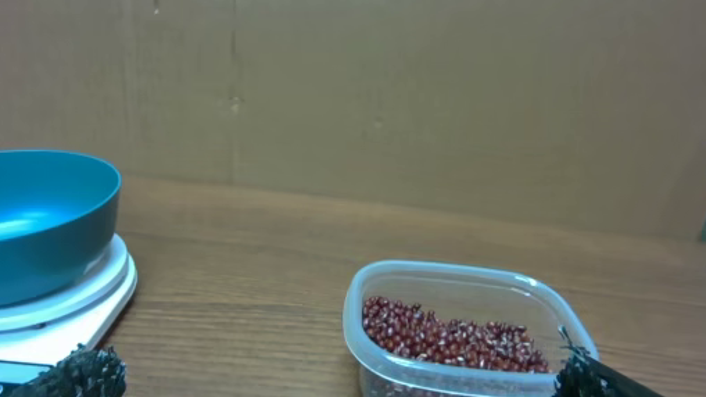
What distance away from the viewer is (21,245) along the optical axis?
10.98 inches

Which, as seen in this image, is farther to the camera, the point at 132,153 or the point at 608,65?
the point at 132,153

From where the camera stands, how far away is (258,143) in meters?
0.610

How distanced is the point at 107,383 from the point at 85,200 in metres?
0.375

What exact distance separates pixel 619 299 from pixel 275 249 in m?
0.367

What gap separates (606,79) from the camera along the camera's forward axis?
556mm

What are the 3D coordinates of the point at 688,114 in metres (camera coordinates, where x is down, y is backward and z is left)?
(-0.104, -0.568, -0.417)

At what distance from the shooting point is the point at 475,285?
0.349 meters

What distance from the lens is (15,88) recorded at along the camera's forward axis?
1.953ft

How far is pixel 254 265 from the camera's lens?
17.90 inches

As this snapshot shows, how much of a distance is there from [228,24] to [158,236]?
0.270 m

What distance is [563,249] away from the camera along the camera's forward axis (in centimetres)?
56.4

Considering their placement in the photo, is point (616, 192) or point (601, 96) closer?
point (601, 96)

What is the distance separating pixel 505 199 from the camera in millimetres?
623

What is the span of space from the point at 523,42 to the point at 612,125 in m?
0.160

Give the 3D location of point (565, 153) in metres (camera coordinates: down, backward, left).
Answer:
(-0.059, -0.594, -0.276)

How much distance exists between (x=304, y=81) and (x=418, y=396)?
421 millimetres

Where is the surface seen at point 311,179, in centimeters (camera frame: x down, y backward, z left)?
(-2.6, -62.6, 5.8)

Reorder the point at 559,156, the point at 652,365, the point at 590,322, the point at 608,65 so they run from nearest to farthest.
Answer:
the point at 652,365
the point at 590,322
the point at 608,65
the point at 559,156

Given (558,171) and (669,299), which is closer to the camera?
(669,299)

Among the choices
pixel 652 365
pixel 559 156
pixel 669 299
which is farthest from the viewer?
pixel 559 156

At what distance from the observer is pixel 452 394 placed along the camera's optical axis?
251mm

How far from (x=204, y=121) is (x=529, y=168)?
438mm
